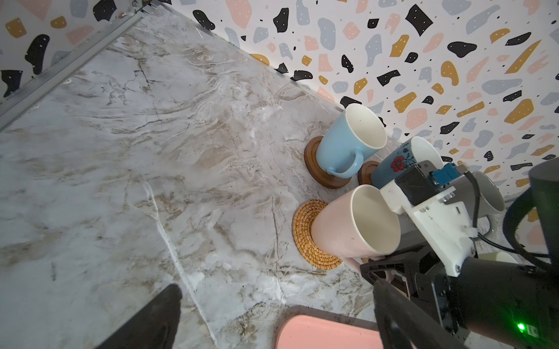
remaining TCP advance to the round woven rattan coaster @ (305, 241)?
6.6 inches along the approach axis.
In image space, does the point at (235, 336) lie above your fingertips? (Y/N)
N.
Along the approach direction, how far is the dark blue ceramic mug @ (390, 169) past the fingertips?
That'd be 10.8 inches.
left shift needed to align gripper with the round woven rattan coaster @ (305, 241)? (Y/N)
N
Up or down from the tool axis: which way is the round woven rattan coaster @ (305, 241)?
The gripper should go down.
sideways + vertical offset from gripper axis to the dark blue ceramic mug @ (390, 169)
The gripper should go 8.4 inches to the right and 2.3 inches down.
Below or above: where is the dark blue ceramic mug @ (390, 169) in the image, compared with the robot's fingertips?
In the image, the dark blue ceramic mug @ (390, 169) is above the robot's fingertips.
